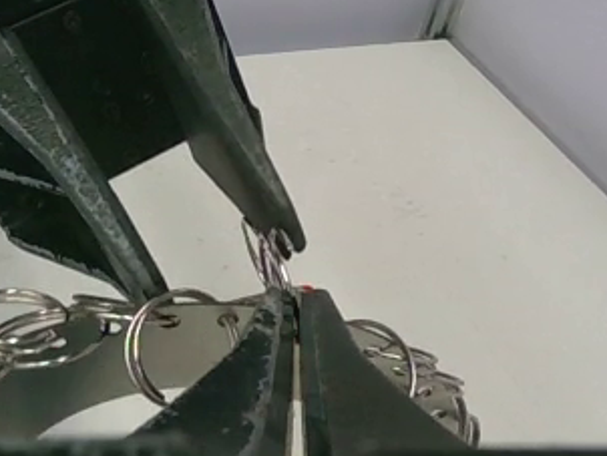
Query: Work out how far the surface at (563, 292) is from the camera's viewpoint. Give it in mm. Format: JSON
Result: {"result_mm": 690}
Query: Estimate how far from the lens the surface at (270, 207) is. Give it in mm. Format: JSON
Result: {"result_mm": 164}
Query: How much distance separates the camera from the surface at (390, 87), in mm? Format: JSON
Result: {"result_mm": 882}
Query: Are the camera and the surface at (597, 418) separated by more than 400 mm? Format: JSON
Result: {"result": true}
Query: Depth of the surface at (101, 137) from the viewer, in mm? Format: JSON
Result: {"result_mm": 216}
